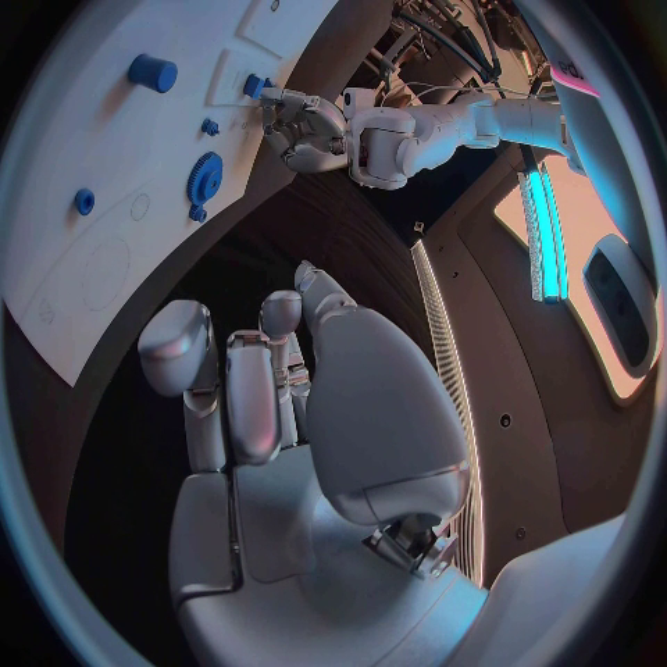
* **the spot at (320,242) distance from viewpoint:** 1.26 meters
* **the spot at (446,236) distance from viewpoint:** 2.13 meters
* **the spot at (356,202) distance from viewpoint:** 2.15 meters
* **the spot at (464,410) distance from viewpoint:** 1.17 meters
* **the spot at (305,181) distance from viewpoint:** 1.55 meters
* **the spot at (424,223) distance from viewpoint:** 2.56 meters
